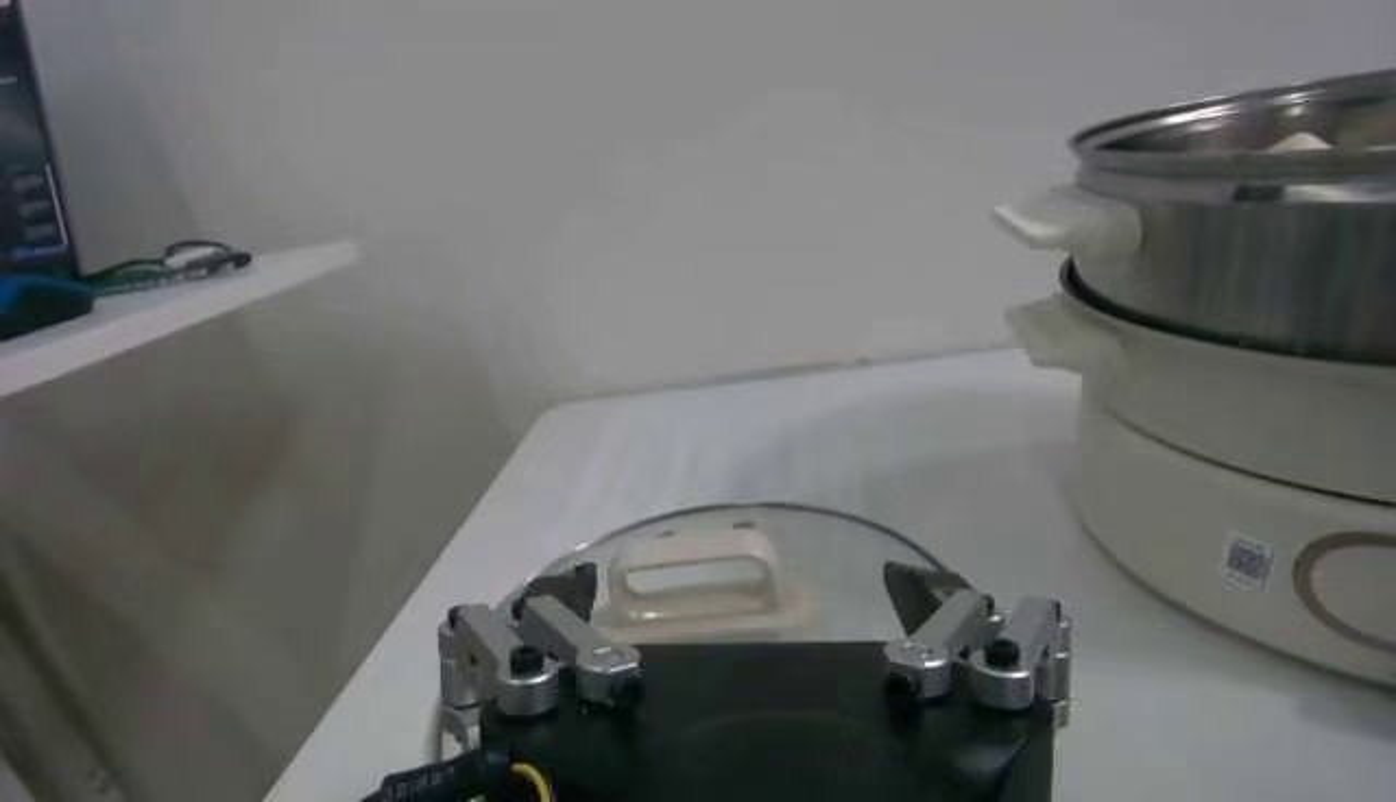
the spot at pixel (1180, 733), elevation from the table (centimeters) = 0.0
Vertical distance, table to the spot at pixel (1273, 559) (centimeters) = 5.6
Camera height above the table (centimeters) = 26.7
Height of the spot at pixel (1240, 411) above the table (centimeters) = 11.7
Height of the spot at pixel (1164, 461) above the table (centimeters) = 8.1
